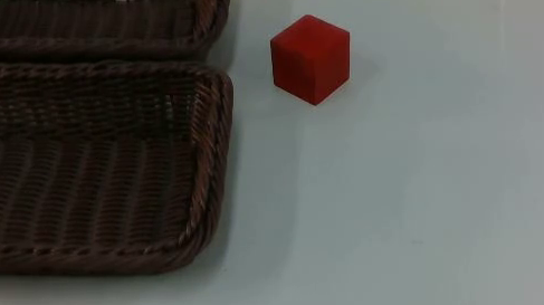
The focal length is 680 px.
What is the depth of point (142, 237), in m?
0.486
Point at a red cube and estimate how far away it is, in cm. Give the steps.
Pixel: (311, 59)
Edges: (310, 15), (310, 103)
Size in the image = 103 − 15 = 88 px
Physical size ≈ 7.6 cm
Depth = focal length × physical size / size in the image = 680 × 7.6 / 88 = 58.7 cm
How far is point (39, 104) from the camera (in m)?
0.545
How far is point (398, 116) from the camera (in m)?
0.581
